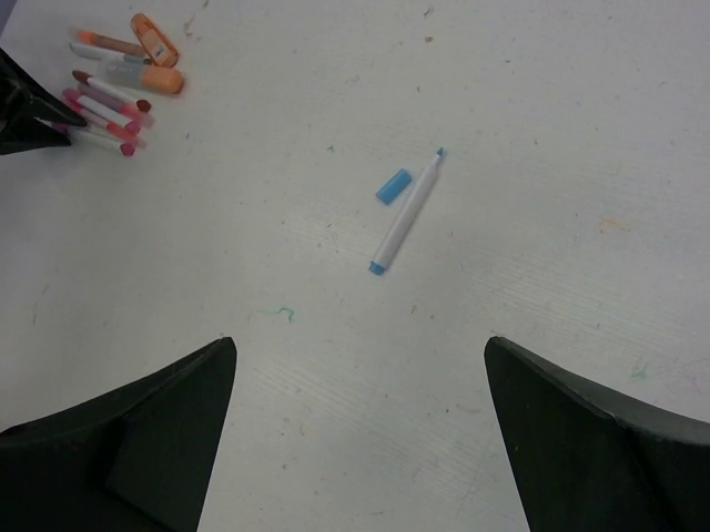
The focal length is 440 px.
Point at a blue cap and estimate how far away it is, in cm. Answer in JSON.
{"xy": [401, 180], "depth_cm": 34.9}
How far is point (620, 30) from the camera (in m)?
0.325
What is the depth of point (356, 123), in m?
0.377
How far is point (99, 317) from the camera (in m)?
0.425
